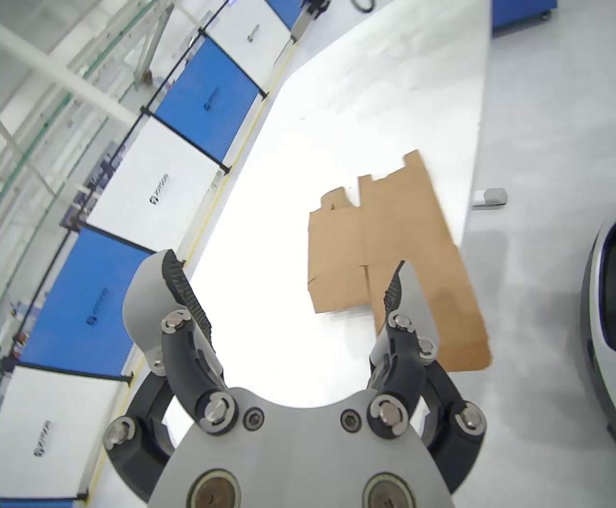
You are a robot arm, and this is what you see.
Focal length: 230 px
Along the viewing direction, how far away is the spot at x=111, y=110?
[A] 4.34 m
[B] 2.47 m
[C] 7.61 m
B
How far is the spot at x=312, y=324 from me, looking through this camera?
[A] 0.27 m
[B] 0.99 m
[C] 0.14 m
[D] 0.51 m
A
What's nearer the camera in this picture, the spot at x=192, y=70 or the spot at x=504, y=193?
[A] the spot at x=504, y=193
[B] the spot at x=192, y=70
A
Give the 3D distance separating the spot at x=84, y=227 and the spot at x=131, y=164.
[A] 0.42 m
[B] 0.82 m
B
